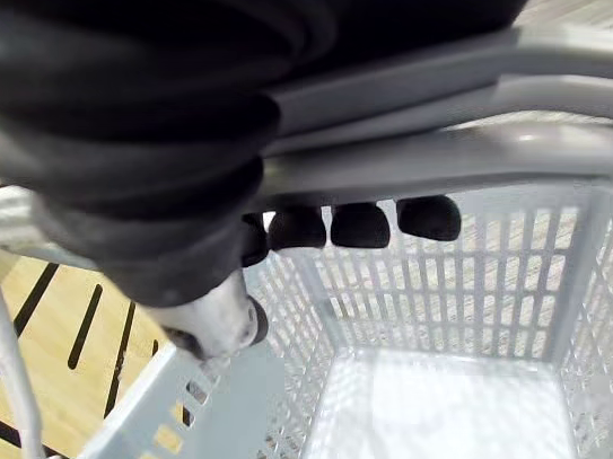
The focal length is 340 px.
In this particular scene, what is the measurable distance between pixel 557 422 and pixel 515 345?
6.6 centimetres

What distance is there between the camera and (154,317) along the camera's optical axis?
8.0cm

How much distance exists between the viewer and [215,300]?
7.8 centimetres

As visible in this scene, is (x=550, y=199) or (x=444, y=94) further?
(x=550, y=199)

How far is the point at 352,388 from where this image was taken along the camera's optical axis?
1.142 feet

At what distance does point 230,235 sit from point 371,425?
32.5 centimetres

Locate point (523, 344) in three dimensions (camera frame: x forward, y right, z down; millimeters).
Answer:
(309, 194, 104)

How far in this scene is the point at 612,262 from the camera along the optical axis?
20.4cm

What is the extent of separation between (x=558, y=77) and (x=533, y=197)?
0.200 meters

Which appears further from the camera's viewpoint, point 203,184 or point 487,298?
point 487,298

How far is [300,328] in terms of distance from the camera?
32.6 cm

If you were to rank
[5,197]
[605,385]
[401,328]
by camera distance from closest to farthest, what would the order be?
1. [5,197]
2. [605,385]
3. [401,328]

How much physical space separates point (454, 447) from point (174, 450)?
24.0 cm

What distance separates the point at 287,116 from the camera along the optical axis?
0.237 ft

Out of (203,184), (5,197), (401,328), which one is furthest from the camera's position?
(401,328)

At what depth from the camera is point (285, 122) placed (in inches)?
2.87

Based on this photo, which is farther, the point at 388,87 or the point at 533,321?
the point at 533,321

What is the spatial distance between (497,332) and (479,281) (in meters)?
0.062

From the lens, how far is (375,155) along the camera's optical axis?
2.92 inches

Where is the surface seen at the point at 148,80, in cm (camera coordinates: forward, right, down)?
(4.5, -2.1, -1.9)

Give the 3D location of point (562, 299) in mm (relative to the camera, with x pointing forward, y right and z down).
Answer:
(261, 192, 53)

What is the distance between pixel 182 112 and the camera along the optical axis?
49 mm

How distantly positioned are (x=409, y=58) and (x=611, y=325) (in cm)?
23.5
